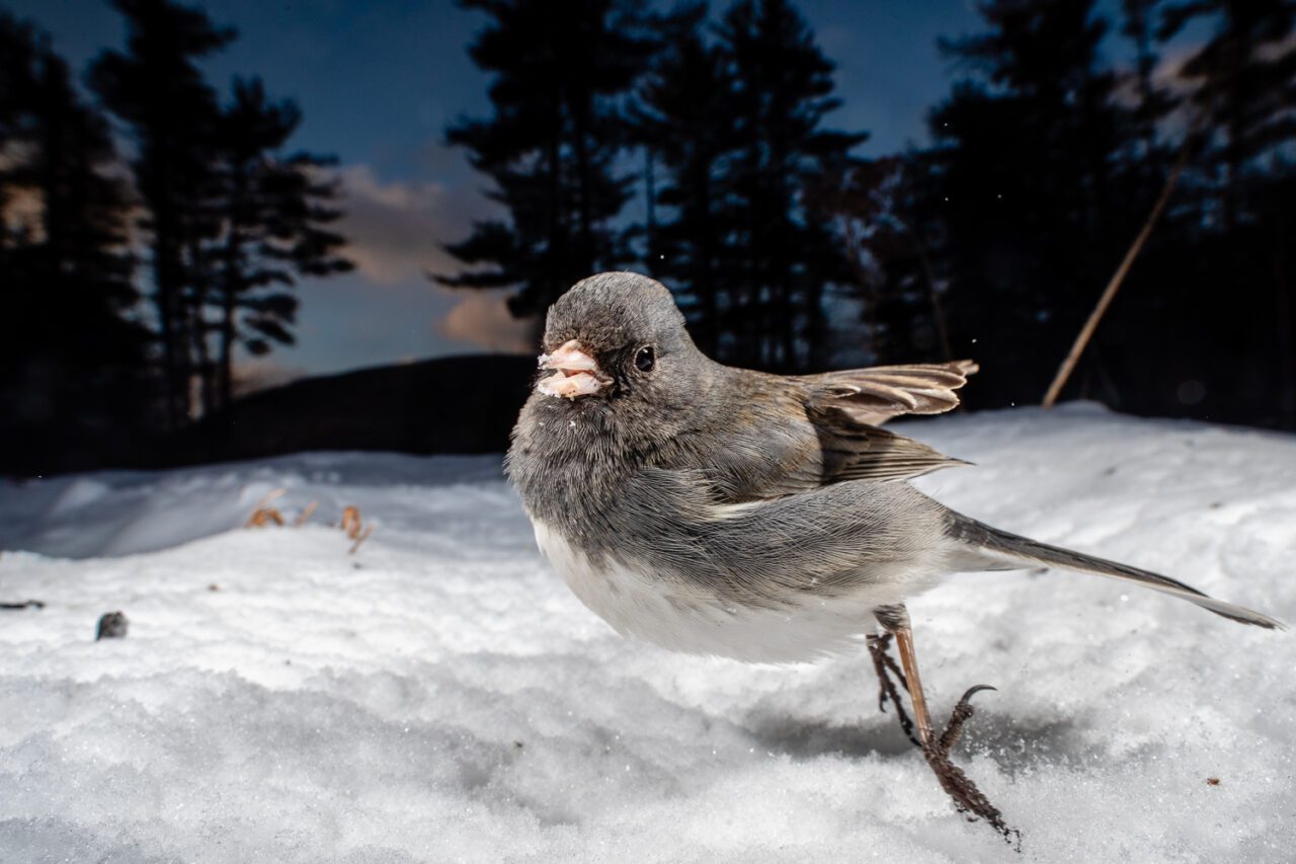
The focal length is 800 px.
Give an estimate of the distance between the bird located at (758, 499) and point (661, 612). I get 1.0 in.
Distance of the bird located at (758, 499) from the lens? 5.6 in from the camera.
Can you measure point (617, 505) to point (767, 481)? Roughly 1.1 in in a straight line.
